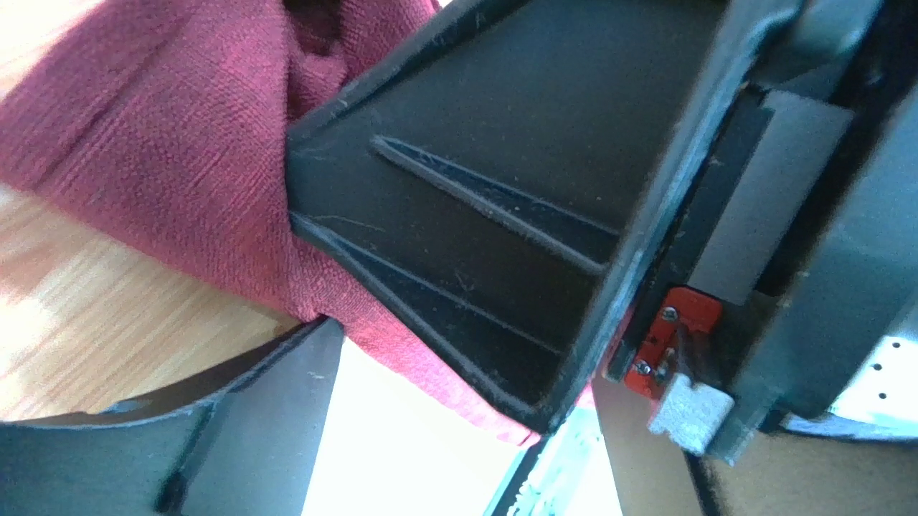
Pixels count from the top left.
**Question:** How far to the left or right of where the gripper is pointing is the red cloth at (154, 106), in cm?
**Answer:** 6.0 cm left.

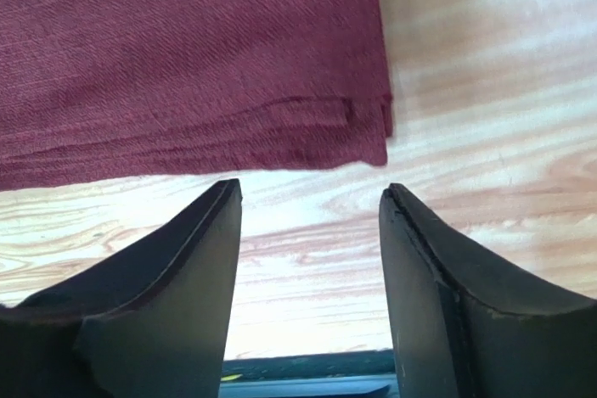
**Question:** How far to the left or right of where the gripper is pointing is the cloth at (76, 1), in cm?
**Answer:** 7.5 cm left.

